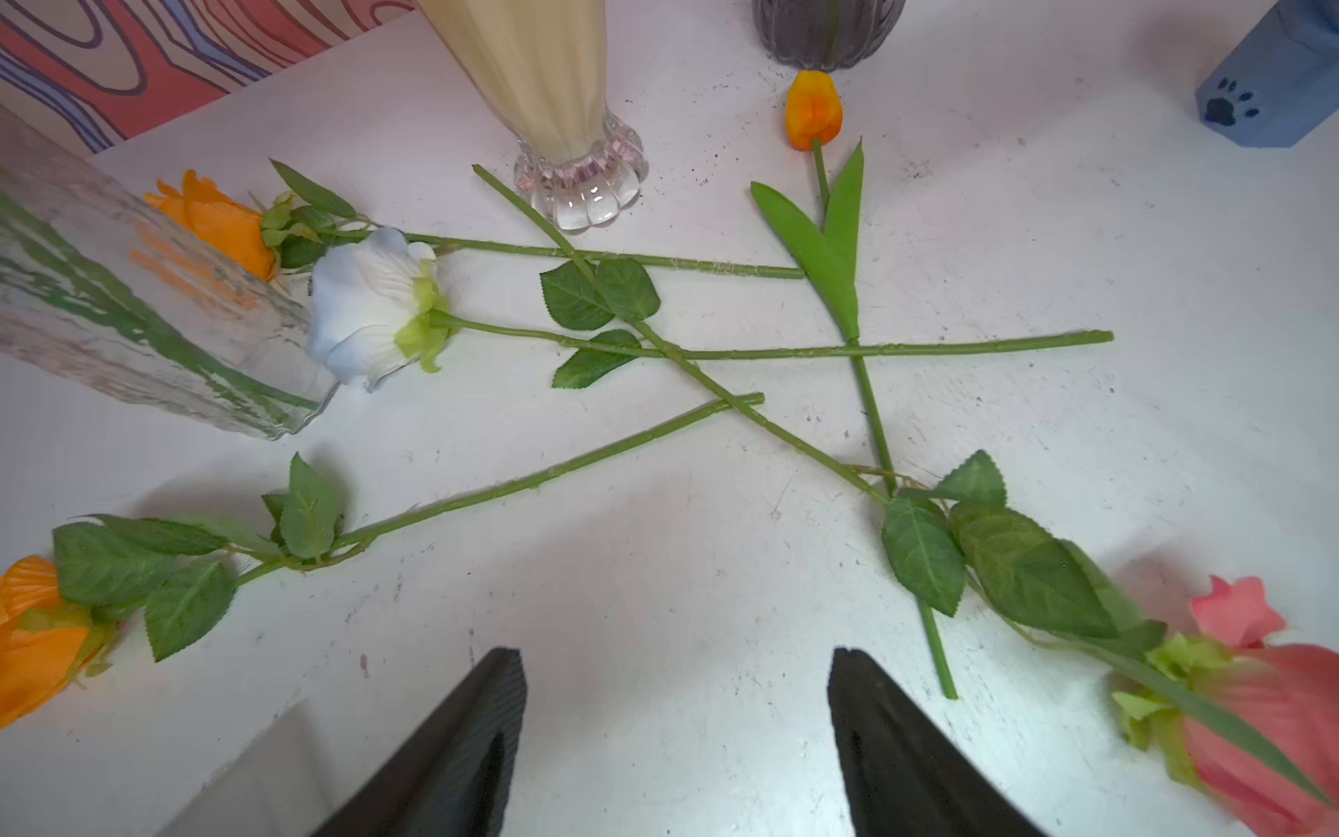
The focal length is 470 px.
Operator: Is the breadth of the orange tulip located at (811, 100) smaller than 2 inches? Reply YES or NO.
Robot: YES
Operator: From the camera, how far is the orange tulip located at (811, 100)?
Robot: The distance from the camera to the orange tulip located at (811, 100) is 11 inches.
